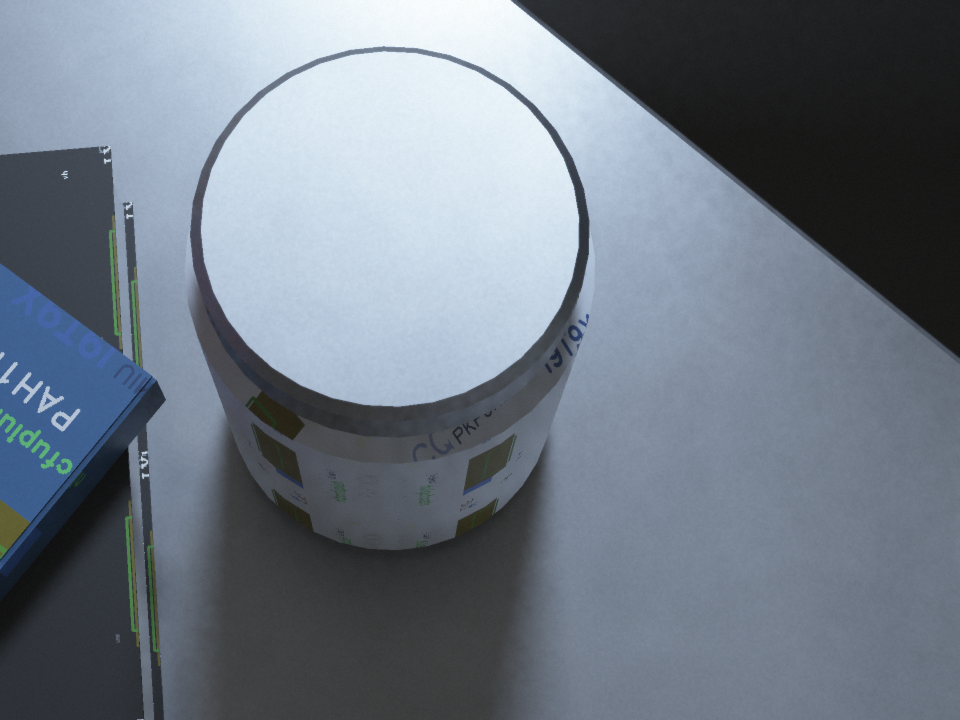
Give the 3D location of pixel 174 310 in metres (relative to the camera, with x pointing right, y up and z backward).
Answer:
(-0.070, 0.011, -0.402)

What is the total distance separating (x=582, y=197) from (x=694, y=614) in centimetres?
12.7

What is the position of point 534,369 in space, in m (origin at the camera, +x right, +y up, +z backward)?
(0.009, -0.002, -0.295)

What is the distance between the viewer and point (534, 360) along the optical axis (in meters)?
0.290

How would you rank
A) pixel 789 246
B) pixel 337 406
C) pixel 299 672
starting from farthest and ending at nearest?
pixel 789 246
pixel 299 672
pixel 337 406

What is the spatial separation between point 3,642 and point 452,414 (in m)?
0.116

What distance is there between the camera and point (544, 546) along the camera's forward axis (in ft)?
1.284

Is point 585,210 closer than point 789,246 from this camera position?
Yes

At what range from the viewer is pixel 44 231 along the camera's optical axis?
0.370 metres

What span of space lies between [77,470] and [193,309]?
5.3 centimetres

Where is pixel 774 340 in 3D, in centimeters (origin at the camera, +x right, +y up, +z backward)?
(6.8, 0.4, -40.7)

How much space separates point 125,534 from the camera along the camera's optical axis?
35.4cm

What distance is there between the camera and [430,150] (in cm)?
29.7

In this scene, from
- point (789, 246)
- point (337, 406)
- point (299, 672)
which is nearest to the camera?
point (337, 406)

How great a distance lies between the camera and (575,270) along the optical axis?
0.293 metres

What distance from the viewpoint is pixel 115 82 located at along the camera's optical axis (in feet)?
1.369

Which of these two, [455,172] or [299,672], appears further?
[299,672]

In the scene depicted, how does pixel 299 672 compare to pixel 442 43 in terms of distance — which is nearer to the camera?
pixel 299 672

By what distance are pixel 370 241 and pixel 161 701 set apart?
135 millimetres

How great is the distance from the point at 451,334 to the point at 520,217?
0.024m

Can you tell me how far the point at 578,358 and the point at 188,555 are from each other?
0.098m

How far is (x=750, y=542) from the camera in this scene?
394 millimetres

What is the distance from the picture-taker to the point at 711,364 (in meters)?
0.405
